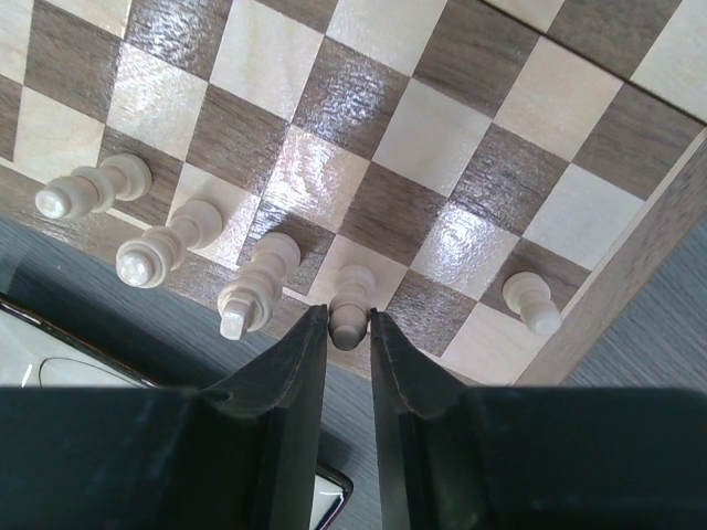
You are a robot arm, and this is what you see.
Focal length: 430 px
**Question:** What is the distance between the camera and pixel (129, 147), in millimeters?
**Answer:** 156 millimeters

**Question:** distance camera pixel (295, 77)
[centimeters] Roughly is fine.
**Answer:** 14 centimeters

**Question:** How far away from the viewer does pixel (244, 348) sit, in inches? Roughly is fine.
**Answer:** 8 inches

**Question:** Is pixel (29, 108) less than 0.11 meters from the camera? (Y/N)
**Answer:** N

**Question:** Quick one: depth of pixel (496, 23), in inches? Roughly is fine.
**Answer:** 5 inches

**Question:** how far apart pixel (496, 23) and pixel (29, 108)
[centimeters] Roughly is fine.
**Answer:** 16 centimeters

